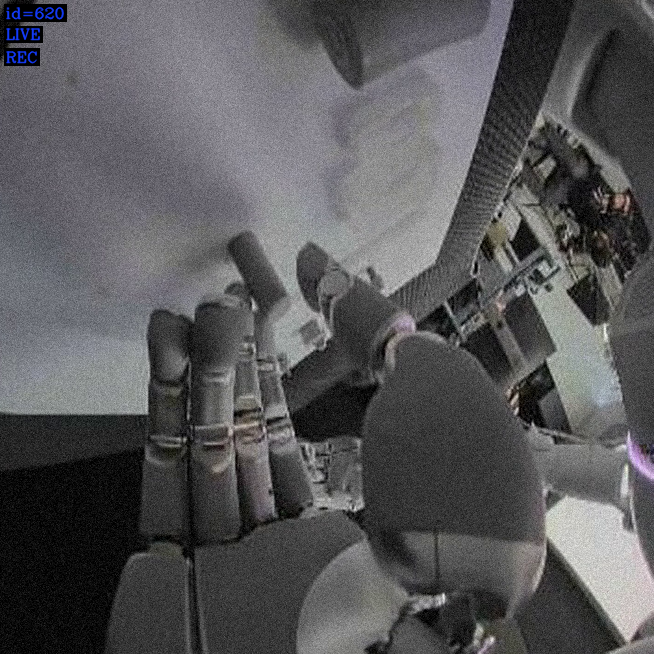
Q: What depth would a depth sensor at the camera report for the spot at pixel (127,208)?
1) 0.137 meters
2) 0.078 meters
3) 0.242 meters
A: 2
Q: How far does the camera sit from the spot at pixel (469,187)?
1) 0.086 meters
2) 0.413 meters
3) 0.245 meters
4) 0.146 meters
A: 3
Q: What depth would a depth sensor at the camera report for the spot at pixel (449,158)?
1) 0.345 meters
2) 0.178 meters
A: 2
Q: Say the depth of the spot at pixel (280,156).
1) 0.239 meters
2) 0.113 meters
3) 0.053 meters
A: 2
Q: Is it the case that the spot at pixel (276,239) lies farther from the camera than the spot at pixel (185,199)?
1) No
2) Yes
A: 2
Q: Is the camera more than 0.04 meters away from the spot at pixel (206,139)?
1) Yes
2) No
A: 1
